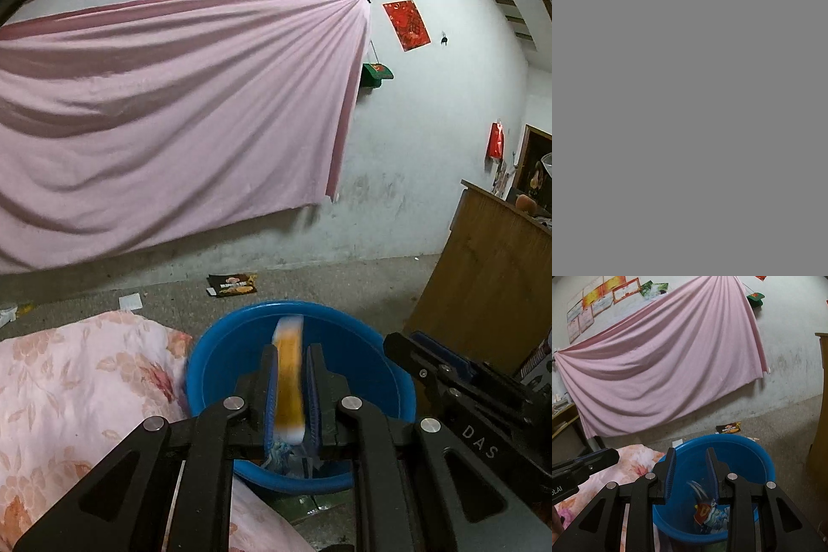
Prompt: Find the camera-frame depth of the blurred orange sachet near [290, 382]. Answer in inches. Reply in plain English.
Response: Maybe 4.3 in.

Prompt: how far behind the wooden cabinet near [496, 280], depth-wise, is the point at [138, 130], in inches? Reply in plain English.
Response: My estimate is 7.8 in.

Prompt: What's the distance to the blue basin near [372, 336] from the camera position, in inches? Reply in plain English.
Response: I'd estimate 13.5 in.

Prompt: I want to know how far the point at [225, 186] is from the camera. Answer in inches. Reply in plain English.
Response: It's 35.8 in away.

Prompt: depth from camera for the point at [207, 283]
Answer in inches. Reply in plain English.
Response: I'd say 45.4 in.

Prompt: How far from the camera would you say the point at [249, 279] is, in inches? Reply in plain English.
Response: Looks like 48.1 in.

